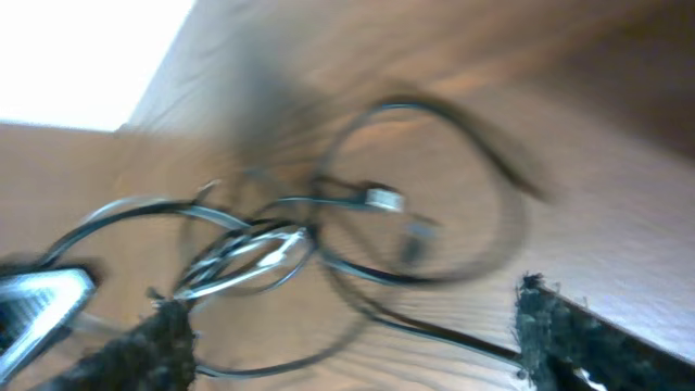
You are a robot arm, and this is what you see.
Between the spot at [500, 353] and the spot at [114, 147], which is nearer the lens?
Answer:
the spot at [500, 353]
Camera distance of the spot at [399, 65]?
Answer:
24.3 centimetres
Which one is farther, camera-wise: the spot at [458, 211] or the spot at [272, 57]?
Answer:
the spot at [272, 57]
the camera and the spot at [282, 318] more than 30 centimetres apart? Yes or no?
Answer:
yes
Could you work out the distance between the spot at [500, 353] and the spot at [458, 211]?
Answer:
8.2 centimetres
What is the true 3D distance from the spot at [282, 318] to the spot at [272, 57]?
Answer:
27.1 centimetres
